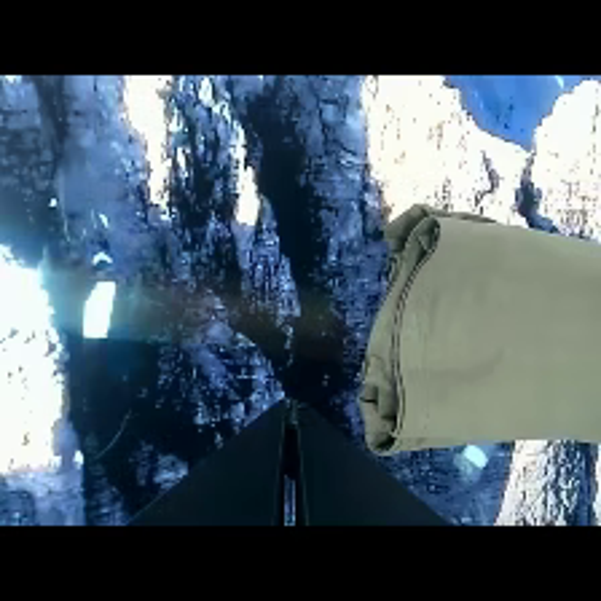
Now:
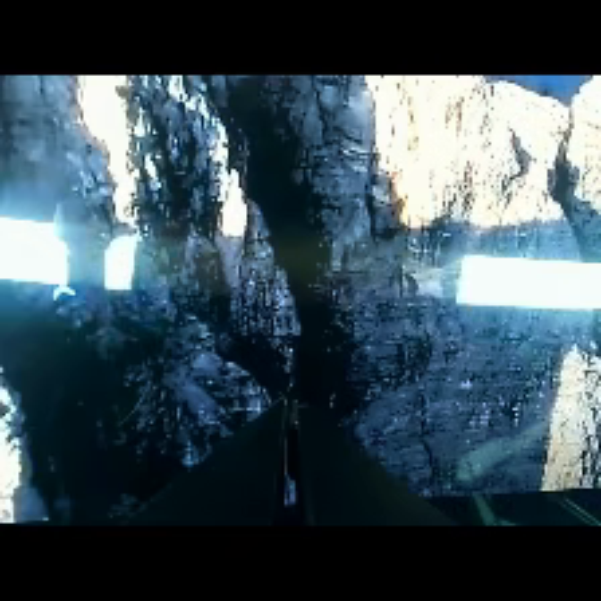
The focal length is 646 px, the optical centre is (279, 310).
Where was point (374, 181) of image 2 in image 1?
[366, 188]
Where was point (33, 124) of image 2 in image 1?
[86, 116]
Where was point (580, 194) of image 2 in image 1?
[542, 211]
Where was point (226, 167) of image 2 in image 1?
[243, 164]
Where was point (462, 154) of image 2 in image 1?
[442, 170]
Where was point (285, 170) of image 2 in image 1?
[291, 173]
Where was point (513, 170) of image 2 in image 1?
[485, 186]
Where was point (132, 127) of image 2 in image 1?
[168, 123]
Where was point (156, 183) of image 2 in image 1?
[185, 173]
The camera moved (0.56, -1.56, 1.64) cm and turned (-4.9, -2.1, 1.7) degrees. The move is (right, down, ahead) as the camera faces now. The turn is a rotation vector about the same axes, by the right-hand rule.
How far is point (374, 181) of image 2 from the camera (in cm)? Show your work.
Same point in image 1: (366, 188)
Lens distortion: small
Corrected for the turn = (366, 188) rotated by (4.9, 2.1, -1.7) degrees = (388, 126)
Shift in y = 126 - 181 = -55 px
Pixels from centre = 126 - 310 = -184 px
Depth = (focal length × move down - pixels from centre × move ahead) / shift = (646 × (-1.56) - (-184) × 1.64) / (-55) = (-1007.76 - (-301.76)) / (-55) = -706 / (-55) = 12.8 cm
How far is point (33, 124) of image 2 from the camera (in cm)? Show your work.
Same point in image 1: (86, 116)
Lens distortion: small
Corrected for the turn = (86, 116) rotated by (4.9, 2.1, -1.7) degrees = (100, 62)
Shift in x = 100 - 33 = 67 px
Pixels from centre = 100 - 279 = -179 px
Depth = (focal length × move right - pixels from centre × move ahead) / shift = (646 × 0.56 - (-179) × 1.64) / 67 = (361.76 - (-293.56)) / 67 = 655.32 / 67 = 9.8 cm
